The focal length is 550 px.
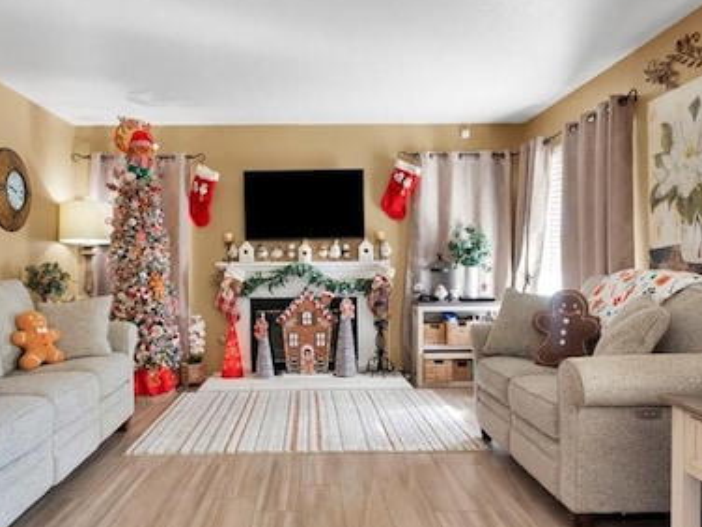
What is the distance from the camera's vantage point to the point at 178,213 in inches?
208

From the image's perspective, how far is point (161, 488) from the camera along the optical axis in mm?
2685

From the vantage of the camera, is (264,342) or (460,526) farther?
(264,342)

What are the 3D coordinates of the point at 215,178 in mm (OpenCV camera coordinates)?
(-1319, -817, 5239)

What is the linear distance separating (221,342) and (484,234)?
2847 millimetres

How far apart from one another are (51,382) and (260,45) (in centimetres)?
235

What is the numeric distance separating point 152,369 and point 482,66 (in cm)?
361

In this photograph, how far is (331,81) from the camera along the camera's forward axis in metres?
4.22

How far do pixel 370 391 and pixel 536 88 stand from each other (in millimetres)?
2884

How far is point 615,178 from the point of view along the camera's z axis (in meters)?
3.84

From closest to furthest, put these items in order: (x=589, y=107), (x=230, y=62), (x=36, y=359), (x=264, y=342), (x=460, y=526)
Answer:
(x=460, y=526) → (x=36, y=359) → (x=230, y=62) → (x=589, y=107) → (x=264, y=342)

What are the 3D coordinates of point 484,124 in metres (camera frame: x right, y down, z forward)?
(1.33, -1.40, 5.68)

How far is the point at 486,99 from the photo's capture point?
4.85 metres

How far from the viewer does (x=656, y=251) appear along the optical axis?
3581 mm

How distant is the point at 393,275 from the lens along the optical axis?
549 cm

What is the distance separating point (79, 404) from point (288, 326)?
2703 millimetres

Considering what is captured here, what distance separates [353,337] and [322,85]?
7.98 ft

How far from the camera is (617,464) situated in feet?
7.53

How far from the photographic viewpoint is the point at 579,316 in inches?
123

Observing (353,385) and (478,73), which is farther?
(353,385)

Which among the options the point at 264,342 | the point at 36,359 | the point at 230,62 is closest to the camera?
the point at 36,359

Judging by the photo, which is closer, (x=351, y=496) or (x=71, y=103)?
(x=351, y=496)

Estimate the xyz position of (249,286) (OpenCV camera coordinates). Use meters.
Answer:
(-1.02, 0.23, 5.35)
